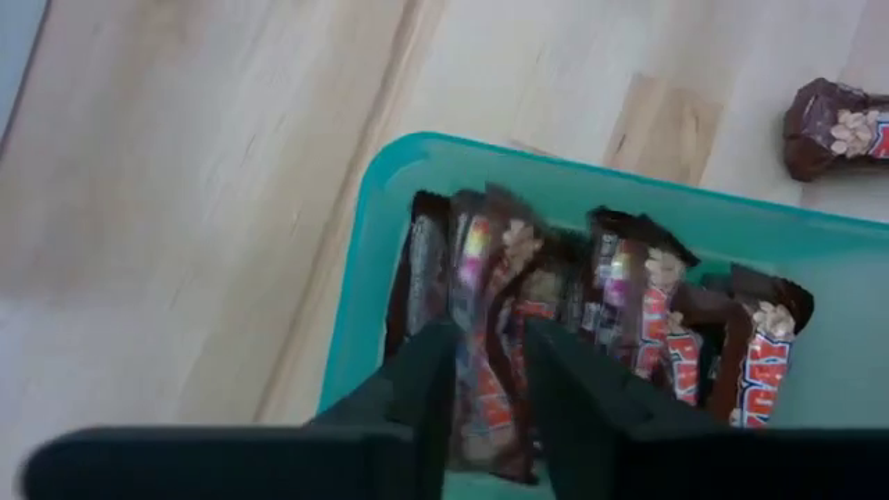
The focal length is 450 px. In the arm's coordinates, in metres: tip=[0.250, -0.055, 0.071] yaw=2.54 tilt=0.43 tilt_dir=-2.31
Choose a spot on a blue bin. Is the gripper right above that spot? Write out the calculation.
Blue bin: pixel (820, 249)
Going straight down, the gripper lands at: (477, 325)
Gap right in the image: about 0.131 m
Gap up in the image: about 0.025 m
Image right, in the arm's axes = (cos(yaw), sin(yaw)) = (cos(2.54), sin(2.54)) = (-0.824, 0.566)
Image up, in the arm's axes = (-sin(yaw), cos(yaw)) = (-0.566, -0.824)
Move = gap right * image right + gap up * image up = 0.131 * (-0.824, 0.566) + 0.025 * (-0.566, -0.824) = (-0.122, 0.054) m
Target = tip + move = (0.250, -0.055) + (-0.122, 0.054) = (0.128, -0.001) m
Distance to move = sqrt((-0.122)^2 + 0.054^2) = 0.133 m
Lined up (within 0.02 m)? 0.133 >= 0.02, so no
